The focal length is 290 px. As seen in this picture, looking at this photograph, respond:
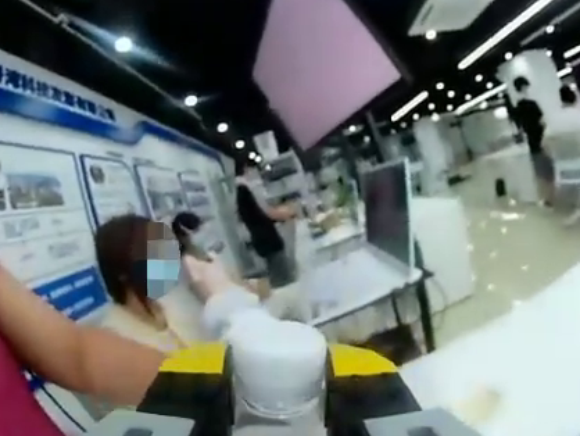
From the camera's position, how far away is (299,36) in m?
0.58

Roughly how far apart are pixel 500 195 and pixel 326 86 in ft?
16.12

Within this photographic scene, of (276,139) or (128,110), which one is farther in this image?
(276,139)

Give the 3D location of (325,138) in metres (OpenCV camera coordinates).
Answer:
(0.100, -0.223, 0.800)

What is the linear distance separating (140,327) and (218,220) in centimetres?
383.8

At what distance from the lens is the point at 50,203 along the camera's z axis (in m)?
1.27

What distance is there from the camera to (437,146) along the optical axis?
495.8 centimetres

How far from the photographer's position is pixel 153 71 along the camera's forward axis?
2647mm

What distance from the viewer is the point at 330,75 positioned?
0.59m

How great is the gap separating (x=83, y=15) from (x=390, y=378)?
2.66 metres

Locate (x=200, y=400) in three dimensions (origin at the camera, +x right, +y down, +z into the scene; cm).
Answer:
(-2.4, 5.0, 6.6)

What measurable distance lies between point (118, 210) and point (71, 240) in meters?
0.62

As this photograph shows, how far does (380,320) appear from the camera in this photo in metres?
1.83

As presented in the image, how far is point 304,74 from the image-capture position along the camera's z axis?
67.7cm

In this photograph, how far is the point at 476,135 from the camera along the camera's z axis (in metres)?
4.80

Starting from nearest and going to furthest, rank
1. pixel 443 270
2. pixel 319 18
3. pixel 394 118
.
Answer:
pixel 319 18 → pixel 443 270 → pixel 394 118

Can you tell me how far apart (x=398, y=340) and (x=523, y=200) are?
137.23 inches

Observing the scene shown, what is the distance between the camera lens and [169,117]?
352.9 cm

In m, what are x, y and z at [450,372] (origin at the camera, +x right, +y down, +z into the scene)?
(0.293, 0.278, 0.422)

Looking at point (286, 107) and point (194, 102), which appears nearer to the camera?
point (286, 107)

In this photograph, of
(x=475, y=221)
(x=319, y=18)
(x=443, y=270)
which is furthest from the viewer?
(x=475, y=221)

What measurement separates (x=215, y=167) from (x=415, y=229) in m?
3.90

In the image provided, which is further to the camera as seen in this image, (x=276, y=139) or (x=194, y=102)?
(x=276, y=139)
